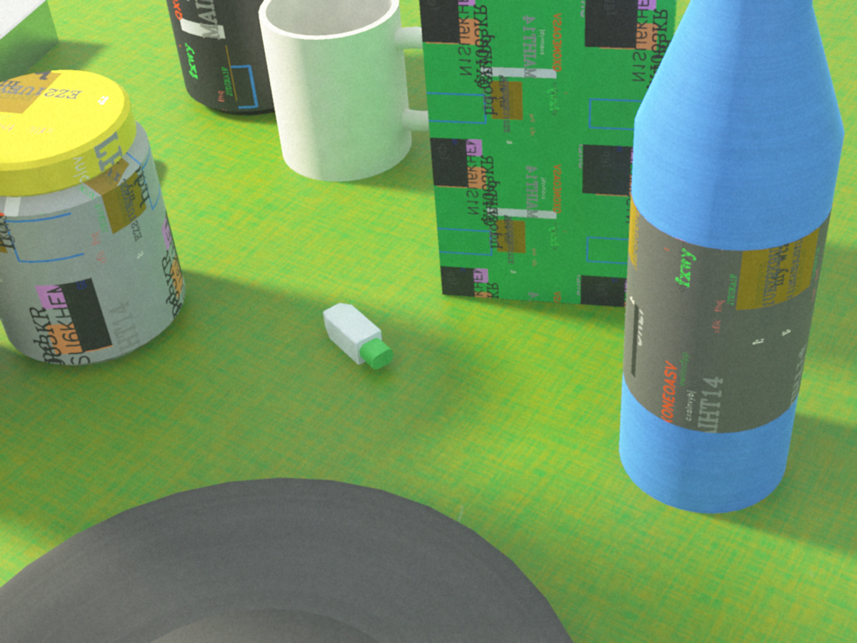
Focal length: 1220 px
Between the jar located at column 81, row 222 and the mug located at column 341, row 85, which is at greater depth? The mug
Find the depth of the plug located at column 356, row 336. About 0.491 meters
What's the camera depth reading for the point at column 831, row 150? About 0.342 meters
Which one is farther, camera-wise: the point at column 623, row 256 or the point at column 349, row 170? The point at column 349, row 170
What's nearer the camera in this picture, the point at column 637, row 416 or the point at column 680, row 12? The point at column 637, row 416
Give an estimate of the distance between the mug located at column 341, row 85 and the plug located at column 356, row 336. About 0.138 meters
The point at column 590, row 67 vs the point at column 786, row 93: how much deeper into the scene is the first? About 0.114 meters
